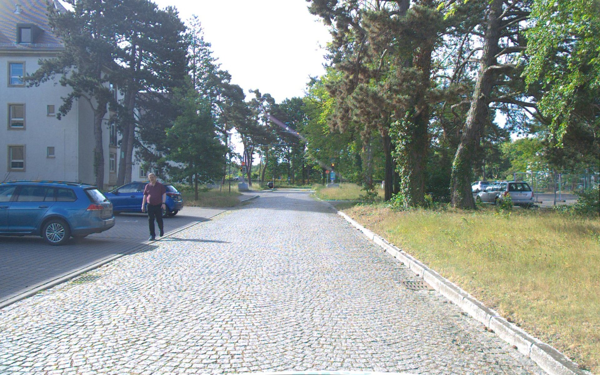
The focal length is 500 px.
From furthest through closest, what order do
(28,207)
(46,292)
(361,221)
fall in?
1. (361,221)
2. (28,207)
3. (46,292)

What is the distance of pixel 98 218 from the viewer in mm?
12629

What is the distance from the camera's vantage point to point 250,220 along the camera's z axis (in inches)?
774

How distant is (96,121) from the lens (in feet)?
156

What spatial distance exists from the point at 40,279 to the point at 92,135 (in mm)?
41740

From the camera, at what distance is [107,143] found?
5032 cm

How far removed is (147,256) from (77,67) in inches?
1320

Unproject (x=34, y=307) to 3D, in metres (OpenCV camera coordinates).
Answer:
(-3.43, 1.49, 6.41)

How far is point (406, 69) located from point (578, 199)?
8.41 m

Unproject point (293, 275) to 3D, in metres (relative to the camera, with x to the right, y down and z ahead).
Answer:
(-0.18, 1.42, 8.28)

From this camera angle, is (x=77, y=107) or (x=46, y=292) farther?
(x=77, y=107)

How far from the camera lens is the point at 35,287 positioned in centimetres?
778

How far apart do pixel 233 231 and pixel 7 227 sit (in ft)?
19.4

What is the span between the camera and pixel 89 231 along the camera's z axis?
12463 mm

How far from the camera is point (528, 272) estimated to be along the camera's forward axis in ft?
22.1

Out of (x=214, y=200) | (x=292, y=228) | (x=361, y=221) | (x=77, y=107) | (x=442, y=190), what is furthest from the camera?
(x=77, y=107)

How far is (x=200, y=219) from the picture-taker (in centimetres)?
2187

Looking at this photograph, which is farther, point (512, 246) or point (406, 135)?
point (406, 135)

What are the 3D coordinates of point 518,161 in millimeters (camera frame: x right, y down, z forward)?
(25291, -2601, 59721)

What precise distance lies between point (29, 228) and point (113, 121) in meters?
36.5

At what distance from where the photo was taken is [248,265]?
917 centimetres

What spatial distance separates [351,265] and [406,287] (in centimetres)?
184

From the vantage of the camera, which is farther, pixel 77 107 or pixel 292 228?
pixel 77 107
